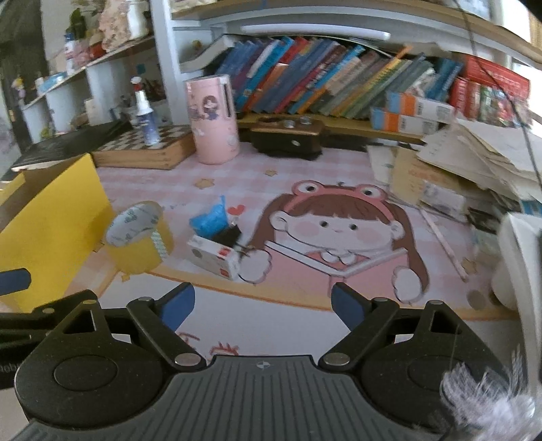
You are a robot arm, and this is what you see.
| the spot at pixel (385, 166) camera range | 393 mm |
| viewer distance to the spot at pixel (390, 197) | 328 mm |
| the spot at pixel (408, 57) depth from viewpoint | 383 mm |
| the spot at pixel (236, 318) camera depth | 213 mm |
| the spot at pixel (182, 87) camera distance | 513 mm |
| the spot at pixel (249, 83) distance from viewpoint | 530 mm |
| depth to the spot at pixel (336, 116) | 517 mm |
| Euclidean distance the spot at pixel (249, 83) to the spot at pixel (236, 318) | 522 mm |
